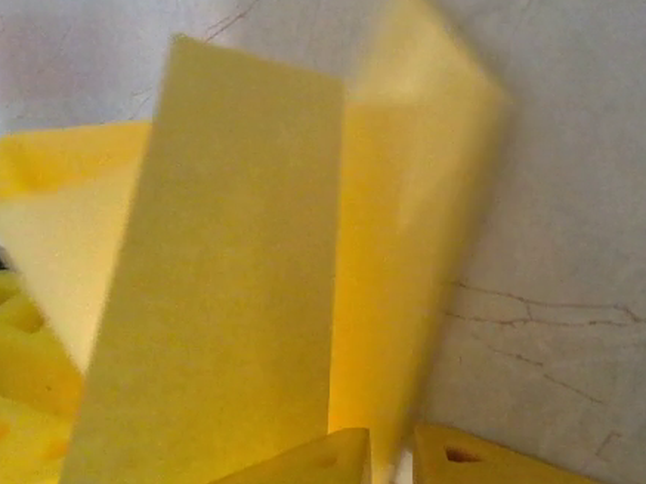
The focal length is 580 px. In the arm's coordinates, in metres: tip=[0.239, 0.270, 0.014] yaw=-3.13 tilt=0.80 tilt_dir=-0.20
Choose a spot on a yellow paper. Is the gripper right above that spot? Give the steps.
Yellow paper: at (209, 372)
Where the gripper would land: (402, 452)
Error right in the image ≈ -0.004 m
Error up in the image ≈ 0.025 m
Image right, in the arm's axes = (cos(yaw), sin(yaw)) = (cos(-3.13), sin(-3.13)) = (-1.000, -0.012)
Image up, in the arm's axes = (-sin(yaw), cos(yaw)) = (0.012, -1.000)
Move = error right × image right + error up × image up = -0.004 × (-1.000, -0.012) + 0.025 × (0.012, -1.000) = (0.004, -0.025) m
Goal = tip + move = (0.239, 0.270) + (0.004, -0.025) = (0.243, 0.245) m
Length of the move = √(0.004² + (-0.025)²) = 0.025 m
Lined up (within 0.02 m)? 0.025 ≥ 0.02, so no
